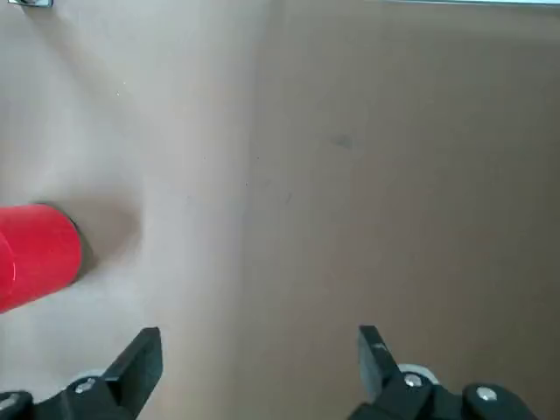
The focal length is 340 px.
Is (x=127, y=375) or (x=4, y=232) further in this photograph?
(x=4, y=232)

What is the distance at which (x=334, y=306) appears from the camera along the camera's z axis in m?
0.660

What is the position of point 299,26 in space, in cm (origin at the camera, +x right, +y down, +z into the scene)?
(3.4, -34.4, 62.7)

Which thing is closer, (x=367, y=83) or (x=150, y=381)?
(x=150, y=381)

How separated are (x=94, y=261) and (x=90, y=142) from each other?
239mm

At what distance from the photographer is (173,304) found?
2.228ft

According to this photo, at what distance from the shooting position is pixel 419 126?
2.054 feet

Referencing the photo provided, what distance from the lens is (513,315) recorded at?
0.640 meters

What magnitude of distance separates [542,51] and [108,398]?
80.2 cm

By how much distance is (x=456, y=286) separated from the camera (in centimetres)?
64.2

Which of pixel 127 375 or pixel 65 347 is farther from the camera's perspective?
pixel 65 347

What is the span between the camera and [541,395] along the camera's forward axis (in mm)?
647

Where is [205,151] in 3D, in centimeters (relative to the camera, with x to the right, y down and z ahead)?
(-14.7, -11.5, 65.4)

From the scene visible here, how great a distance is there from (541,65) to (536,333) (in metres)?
0.498

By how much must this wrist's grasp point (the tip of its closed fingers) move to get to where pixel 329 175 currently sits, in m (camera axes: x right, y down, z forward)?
(0.100, -0.123, 0.487)

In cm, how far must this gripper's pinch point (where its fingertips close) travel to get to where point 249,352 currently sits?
57.1

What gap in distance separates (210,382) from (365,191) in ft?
1.621

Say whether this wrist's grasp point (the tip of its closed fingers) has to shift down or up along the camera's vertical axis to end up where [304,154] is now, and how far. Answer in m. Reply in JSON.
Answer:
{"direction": "up", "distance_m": 0.163}

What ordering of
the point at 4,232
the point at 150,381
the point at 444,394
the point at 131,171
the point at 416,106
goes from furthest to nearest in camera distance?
the point at 131,171 > the point at 416,106 > the point at 4,232 > the point at 150,381 > the point at 444,394

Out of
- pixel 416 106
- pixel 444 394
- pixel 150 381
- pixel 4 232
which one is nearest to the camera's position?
pixel 444 394

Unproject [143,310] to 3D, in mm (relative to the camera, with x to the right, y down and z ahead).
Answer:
(-280, 200, 684)

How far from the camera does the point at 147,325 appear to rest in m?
0.686

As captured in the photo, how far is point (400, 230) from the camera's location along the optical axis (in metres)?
0.641

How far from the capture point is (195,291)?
67.4 cm

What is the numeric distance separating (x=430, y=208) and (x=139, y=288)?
590 mm

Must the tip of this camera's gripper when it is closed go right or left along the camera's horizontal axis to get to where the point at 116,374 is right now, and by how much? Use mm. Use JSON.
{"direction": "left", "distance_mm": 44}

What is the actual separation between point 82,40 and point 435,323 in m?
0.876
